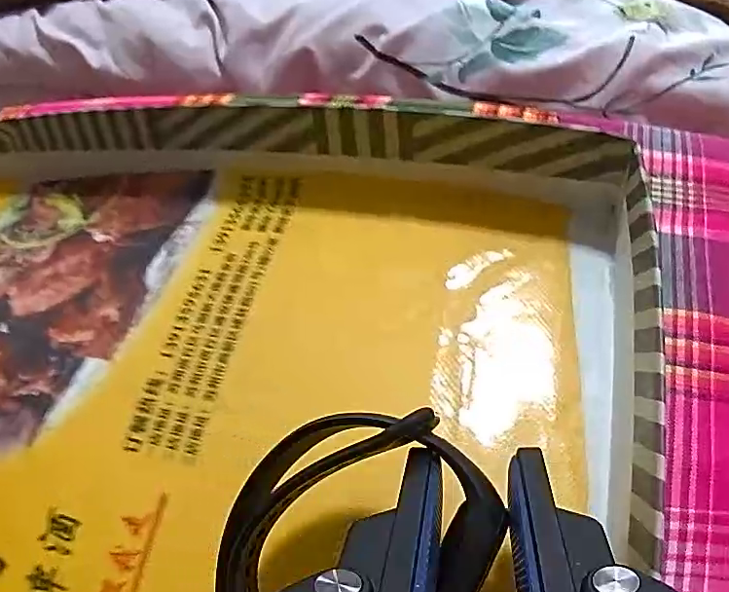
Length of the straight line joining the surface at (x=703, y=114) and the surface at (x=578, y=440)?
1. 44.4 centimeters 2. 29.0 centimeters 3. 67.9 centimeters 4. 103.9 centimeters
2.
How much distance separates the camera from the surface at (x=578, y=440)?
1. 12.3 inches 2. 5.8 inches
2.
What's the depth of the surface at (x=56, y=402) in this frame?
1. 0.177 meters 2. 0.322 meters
1.
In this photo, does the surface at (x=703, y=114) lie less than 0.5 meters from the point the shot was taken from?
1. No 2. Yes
2.
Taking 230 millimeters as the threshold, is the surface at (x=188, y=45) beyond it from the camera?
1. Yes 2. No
1.
